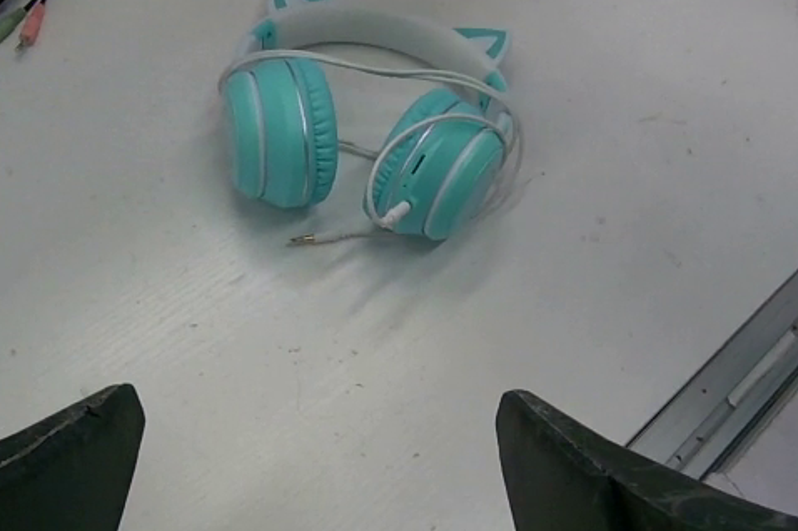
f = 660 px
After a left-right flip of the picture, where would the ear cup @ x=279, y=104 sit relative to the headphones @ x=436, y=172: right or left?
Right
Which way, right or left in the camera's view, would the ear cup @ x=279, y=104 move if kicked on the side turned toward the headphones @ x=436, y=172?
Left
